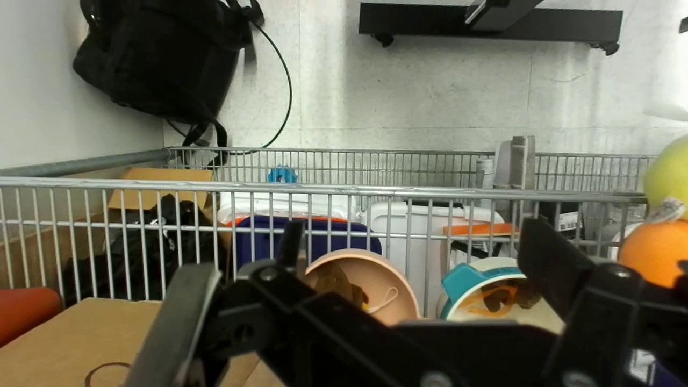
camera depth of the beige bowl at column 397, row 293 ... 14.3 inches
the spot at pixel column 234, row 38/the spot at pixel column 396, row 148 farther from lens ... The spot at pixel column 396, row 148
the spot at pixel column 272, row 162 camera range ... 43.3 inches
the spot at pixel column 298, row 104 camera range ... 43.0 inches
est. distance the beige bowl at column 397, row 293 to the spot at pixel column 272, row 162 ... 31.3 inches
